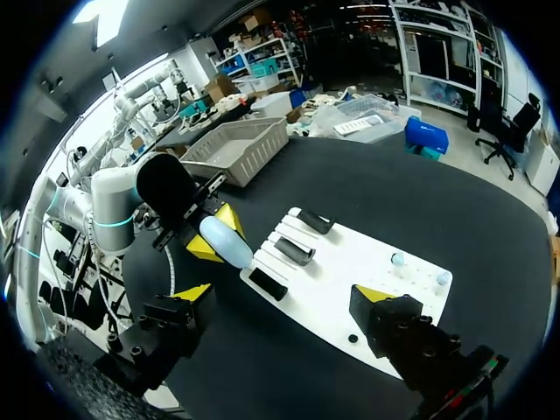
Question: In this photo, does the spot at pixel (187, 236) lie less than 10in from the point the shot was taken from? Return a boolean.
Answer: True

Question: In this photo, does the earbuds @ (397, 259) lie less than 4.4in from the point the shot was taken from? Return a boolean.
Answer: False

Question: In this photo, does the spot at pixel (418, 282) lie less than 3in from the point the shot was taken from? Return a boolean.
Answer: False

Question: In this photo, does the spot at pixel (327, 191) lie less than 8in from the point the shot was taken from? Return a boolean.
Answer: False

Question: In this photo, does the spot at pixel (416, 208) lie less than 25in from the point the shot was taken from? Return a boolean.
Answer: True

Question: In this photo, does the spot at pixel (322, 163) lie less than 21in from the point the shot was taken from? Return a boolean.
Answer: True

